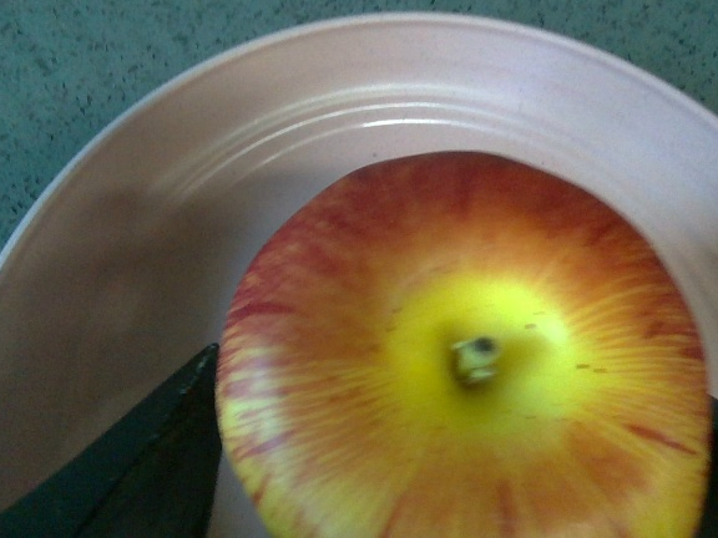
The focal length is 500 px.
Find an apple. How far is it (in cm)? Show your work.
Position in the image: (461, 354)
Opposite edges: (222, 344), (701, 344)
Span in the image = 701 - 222 = 479 px
True span ≈ 6.3 cm
Distance = focal length · true span / span in the image = 500 · 6.3 / 479 = 6.6 cm
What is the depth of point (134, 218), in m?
0.120
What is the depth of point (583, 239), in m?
0.067
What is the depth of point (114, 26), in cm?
17.0
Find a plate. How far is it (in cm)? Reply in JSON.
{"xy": [110, 285], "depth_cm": 11.6}
